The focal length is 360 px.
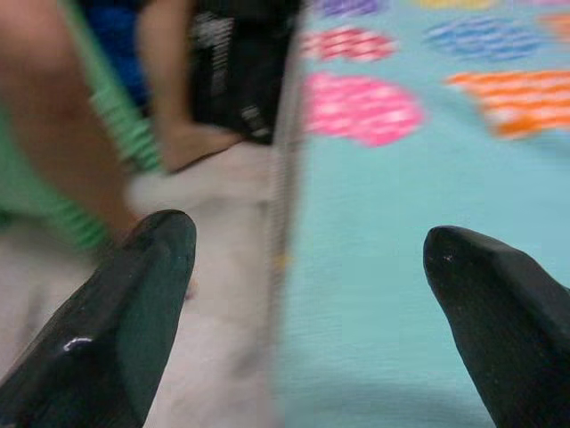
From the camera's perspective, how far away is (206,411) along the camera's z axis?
587 millimetres

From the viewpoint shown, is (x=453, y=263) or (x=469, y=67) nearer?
(x=453, y=263)

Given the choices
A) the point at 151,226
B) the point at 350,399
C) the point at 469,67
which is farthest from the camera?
the point at 469,67

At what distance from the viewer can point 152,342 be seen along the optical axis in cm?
7.2

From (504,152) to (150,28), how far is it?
814 millimetres

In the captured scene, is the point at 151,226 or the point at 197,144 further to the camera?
the point at 197,144

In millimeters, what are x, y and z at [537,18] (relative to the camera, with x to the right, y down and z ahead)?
(339, -264, 493)

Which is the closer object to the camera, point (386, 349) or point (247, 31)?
point (386, 349)

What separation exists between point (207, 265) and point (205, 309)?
4.08 inches

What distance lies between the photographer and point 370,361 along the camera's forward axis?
7.10 inches

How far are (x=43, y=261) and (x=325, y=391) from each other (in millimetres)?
879

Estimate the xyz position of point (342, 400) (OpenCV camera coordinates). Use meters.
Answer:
(0.027, 0.091, 0.176)

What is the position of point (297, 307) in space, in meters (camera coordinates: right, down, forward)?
(0.005, 0.052, 0.201)

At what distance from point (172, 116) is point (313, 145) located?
67.8 cm

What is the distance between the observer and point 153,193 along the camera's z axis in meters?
0.929

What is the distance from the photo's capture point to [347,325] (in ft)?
0.631

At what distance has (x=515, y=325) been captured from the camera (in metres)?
0.065

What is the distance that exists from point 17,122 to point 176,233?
491 millimetres

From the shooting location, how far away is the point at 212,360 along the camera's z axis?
0.643m

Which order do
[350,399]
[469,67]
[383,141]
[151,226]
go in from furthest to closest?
[469,67] > [383,141] > [350,399] > [151,226]

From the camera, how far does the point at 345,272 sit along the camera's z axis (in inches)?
8.46

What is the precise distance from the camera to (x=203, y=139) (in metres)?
0.952

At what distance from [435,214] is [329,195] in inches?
2.89
